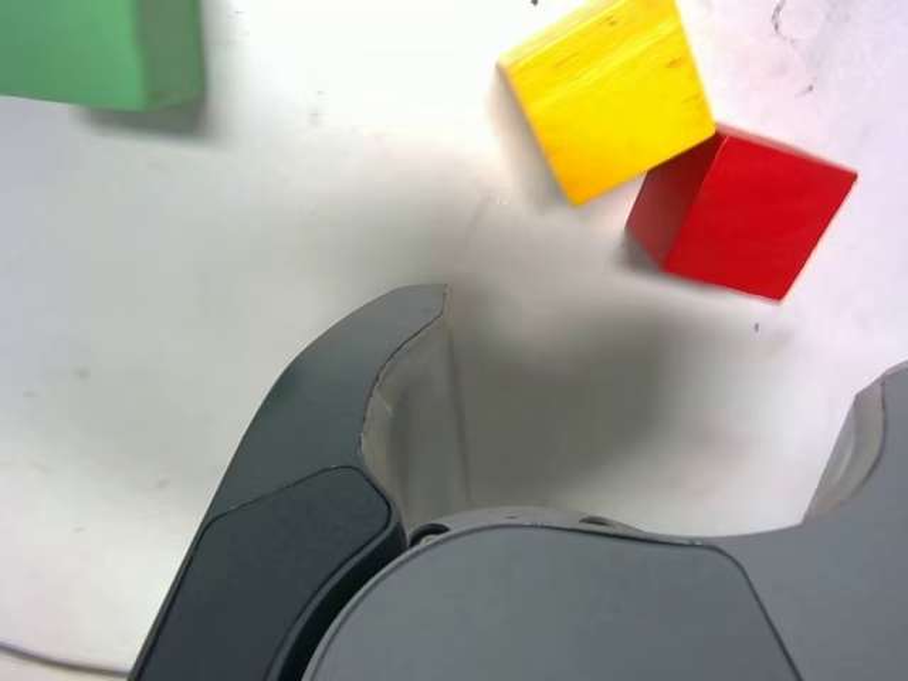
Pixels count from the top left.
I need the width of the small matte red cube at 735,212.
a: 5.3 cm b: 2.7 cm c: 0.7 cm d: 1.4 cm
a

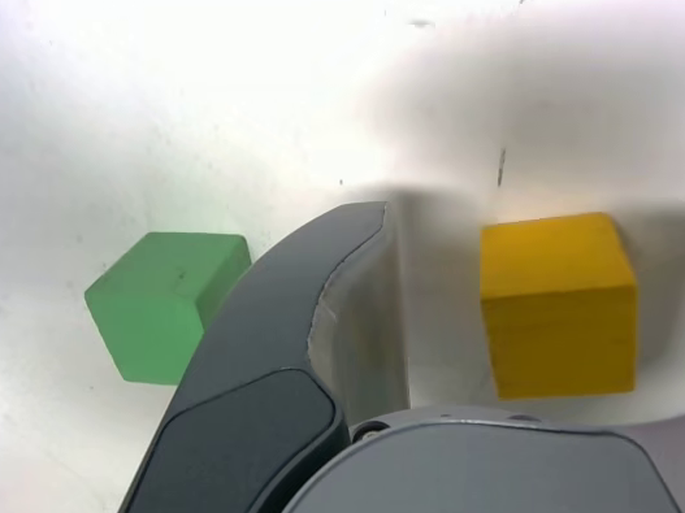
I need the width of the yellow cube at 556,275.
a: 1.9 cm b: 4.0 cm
b

